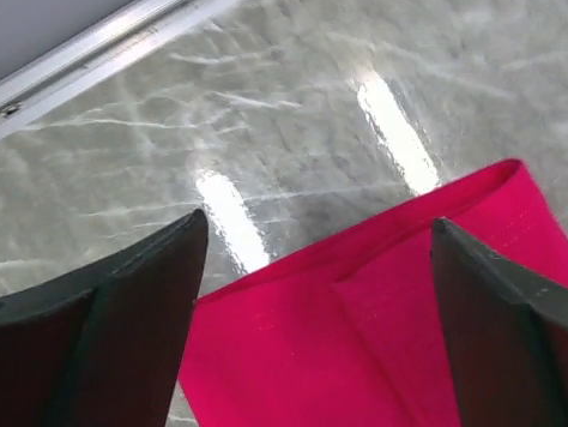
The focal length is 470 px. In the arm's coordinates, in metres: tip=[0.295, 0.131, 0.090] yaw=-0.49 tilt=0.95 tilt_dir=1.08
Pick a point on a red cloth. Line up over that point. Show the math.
Red cloth: at (315, 356)
Where the gripper would land: (325, 219)
Gap right in the image: about -0.004 m
Gap up in the image: about -0.063 m
Image right, in the arm's axes = (cos(yaw), sin(yaw)) = (cos(-0.49), sin(-0.49)) = (0.882, -0.471)
Image up, in the arm's axes = (-sin(yaw), cos(yaw)) = (0.471, 0.882)
Move = gap right * image right + gap up * image up = -0.004 * (0.882, -0.471) + (-0.063) * (0.471, 0.882) = (-0.033, -0.054) m
New position = tip + move = (0.295, 0.131) + (-0.033, -0.054) = (0.262, 0.077) m
Length of the move = sqrt((-0.033)^2 + (-0.054)^2) = 0.063 m
Lined up before the move (within 0.02 m)? 0.063 >= 0.02, so no
